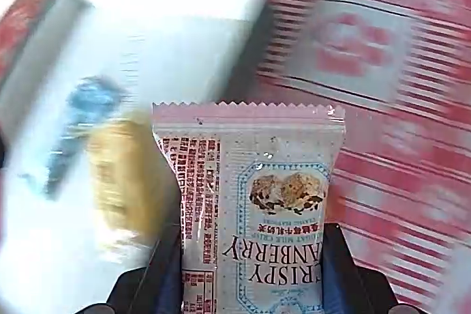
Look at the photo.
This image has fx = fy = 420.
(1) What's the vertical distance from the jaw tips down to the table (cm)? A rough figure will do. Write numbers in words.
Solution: Eight centimetres.
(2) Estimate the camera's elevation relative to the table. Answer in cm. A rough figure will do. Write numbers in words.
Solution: Twenty-one centimetres.
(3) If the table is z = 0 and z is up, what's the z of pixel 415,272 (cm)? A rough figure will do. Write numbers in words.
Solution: Zero centimetres.
